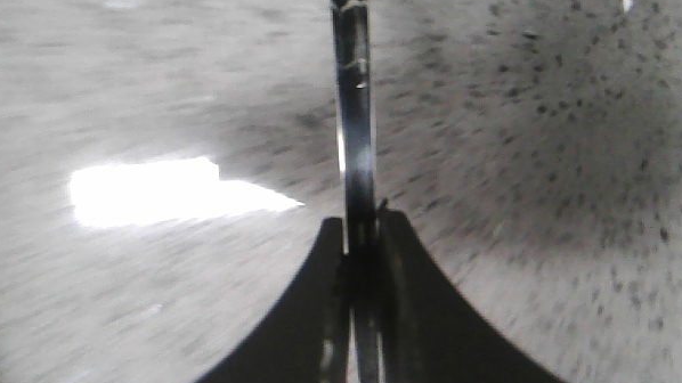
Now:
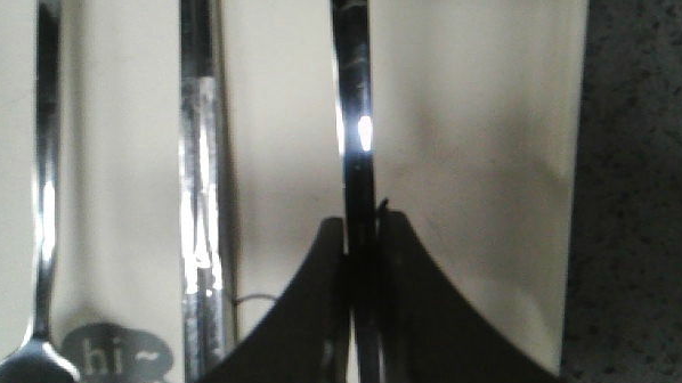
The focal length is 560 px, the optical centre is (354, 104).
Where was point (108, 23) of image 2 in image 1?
out of view
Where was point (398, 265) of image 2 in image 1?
on the gripper
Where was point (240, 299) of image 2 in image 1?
out of view
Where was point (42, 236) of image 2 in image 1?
out of view
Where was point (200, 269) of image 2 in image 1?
out of view
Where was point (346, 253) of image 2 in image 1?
on the gripper
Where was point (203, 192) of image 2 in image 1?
out of view
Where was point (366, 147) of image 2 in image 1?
moved
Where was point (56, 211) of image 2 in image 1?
out of view
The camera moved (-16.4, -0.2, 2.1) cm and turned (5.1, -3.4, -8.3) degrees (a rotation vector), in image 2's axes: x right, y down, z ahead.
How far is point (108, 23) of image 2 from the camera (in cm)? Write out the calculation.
Match in image 1: out of view, so can't triangulate
Depth ≈ 15.1 cm
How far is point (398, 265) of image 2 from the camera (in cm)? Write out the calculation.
Match in image 1: it moves with the camera, so can't triangulate
Depth ≈ 9.0 cm
